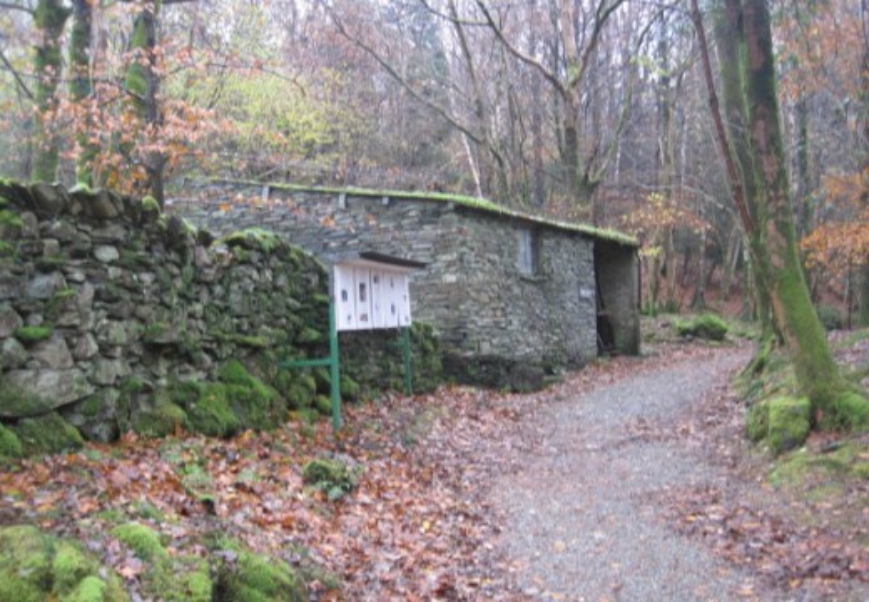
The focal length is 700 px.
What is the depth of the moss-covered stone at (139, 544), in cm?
337.7
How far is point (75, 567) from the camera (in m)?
2.895
